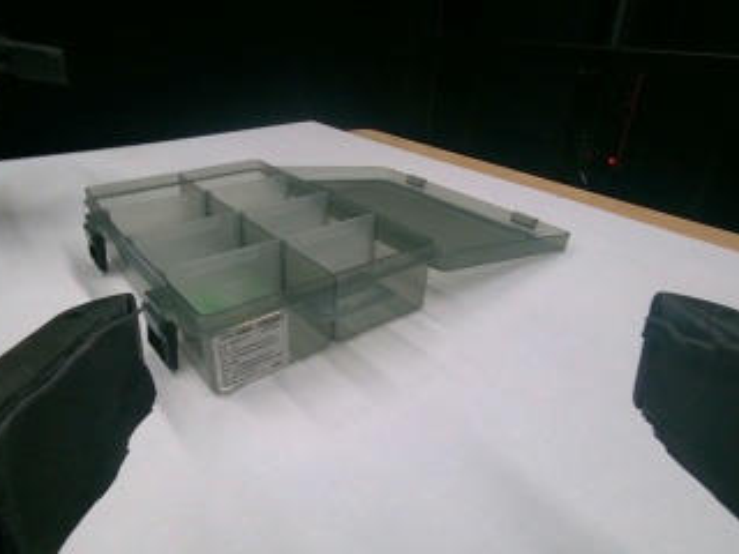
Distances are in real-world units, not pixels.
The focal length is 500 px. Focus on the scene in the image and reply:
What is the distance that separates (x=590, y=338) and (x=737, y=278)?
14.8 centimetres

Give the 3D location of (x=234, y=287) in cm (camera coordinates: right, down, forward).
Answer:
(-6.8, 0.5, 25.0)

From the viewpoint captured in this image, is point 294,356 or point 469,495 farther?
point 294,356

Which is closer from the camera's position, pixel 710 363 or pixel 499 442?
pixel 710 363

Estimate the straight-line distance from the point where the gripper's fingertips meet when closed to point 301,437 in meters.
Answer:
0.105

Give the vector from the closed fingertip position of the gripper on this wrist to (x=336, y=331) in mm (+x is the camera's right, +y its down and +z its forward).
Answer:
(-19, 20, 132)

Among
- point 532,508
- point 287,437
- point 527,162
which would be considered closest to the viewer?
point 532,508

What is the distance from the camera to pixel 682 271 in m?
0.345

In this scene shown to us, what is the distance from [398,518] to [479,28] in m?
1.456

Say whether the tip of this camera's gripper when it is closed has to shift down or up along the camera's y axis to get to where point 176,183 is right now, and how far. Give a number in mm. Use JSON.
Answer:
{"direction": "up", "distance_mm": 74}

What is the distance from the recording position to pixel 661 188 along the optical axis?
5.468 feet

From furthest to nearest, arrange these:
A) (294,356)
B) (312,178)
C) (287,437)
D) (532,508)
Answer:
(312,178) → (294,356) → (287,437) → (532,508)

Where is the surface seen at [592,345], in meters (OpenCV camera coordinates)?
(0.114, 0.035, 0.263)

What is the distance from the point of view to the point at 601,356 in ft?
0.838

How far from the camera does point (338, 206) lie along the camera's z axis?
0.320m

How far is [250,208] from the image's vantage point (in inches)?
11.60

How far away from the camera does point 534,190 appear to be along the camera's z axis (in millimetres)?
490

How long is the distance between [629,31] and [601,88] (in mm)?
182

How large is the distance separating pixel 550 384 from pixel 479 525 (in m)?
0.088

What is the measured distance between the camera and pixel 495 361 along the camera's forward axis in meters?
0.247

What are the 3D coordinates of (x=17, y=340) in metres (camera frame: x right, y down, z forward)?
(-0.176, 0.032, 0.241)

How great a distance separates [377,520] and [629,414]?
12.2 centimetres

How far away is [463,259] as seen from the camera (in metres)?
0.286

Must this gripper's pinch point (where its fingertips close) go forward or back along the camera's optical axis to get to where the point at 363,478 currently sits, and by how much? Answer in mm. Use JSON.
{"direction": "forward", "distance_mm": 68}

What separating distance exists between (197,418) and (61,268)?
0.177 meters

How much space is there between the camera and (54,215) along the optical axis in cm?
38.2

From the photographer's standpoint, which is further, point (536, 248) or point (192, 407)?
point (536, 248)
